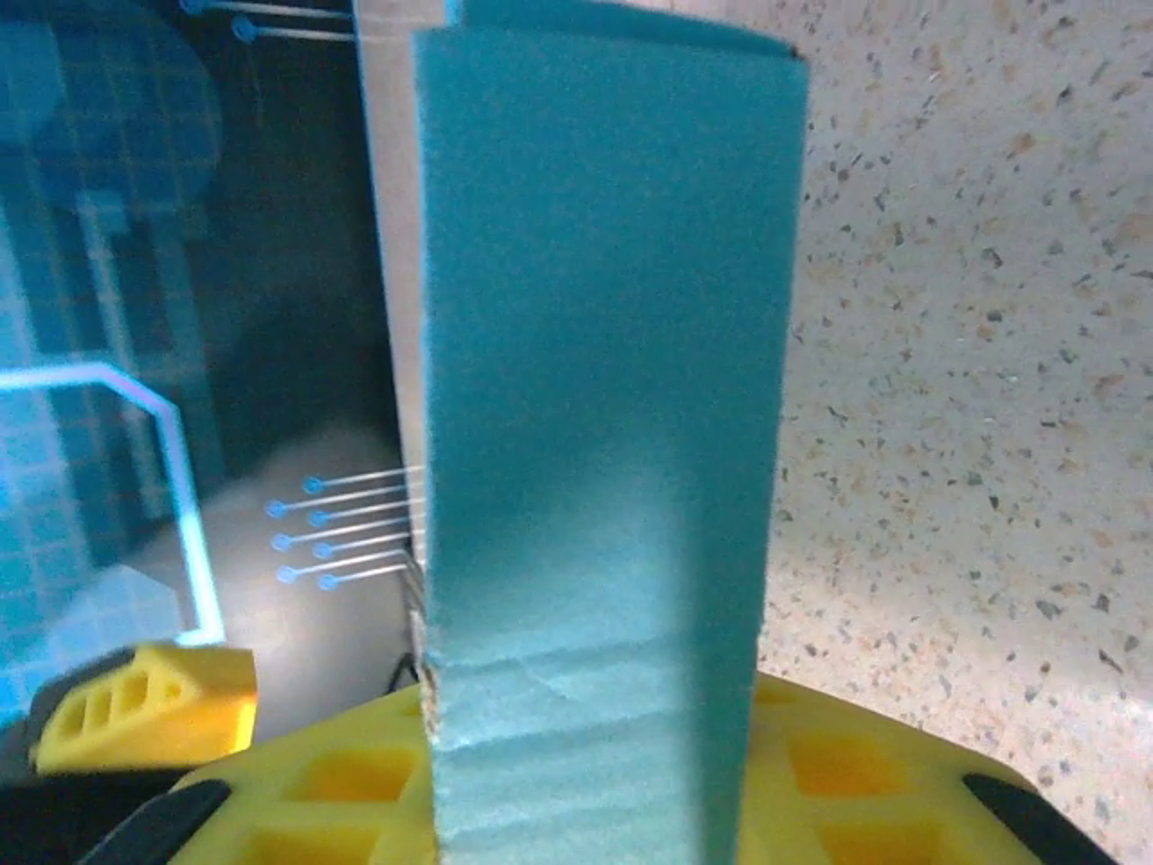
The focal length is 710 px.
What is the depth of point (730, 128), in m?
0.05
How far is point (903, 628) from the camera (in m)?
0.16
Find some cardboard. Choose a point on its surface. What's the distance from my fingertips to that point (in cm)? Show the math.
Where the fingertips would meet: pixel (589, 701), depth ≈ 9.3 cm
Cardboard: pixel (609, 163), depth ≈ 4.8 cm
Forward = object depth − fingertip depth = 4.8 − 9.3 = -4.5 cm
Right of the fingertips ≈ 0.1 cm
Down from the fingertips ≈ -5.4 cm
Straight-line distance = √(forward² + right² + down²) = √((-4.5)² + 0.1² + (-5.4)²) = 7.0 cm
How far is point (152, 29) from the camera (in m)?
0.59
